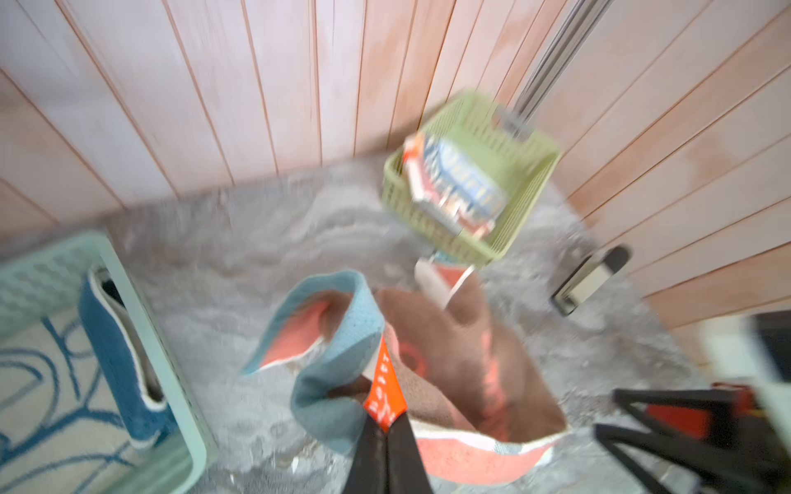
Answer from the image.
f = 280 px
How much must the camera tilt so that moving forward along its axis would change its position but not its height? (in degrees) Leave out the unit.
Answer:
58
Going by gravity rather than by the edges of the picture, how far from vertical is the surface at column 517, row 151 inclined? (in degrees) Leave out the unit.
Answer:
6
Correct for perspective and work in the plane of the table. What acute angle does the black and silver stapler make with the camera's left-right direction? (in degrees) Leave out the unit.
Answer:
39
